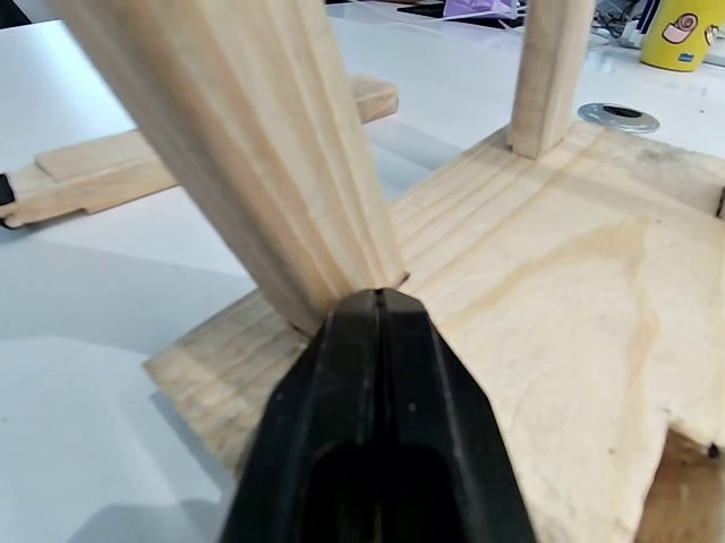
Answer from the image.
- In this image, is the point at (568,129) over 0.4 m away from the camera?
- No
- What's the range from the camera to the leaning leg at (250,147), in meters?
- Approx. 0.07 m
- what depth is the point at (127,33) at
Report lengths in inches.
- Approx. 2 in
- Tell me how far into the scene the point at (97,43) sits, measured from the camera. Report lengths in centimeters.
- Approx. 6 cm
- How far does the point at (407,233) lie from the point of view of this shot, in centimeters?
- Approx. 14 cm
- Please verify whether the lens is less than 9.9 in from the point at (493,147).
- Yes
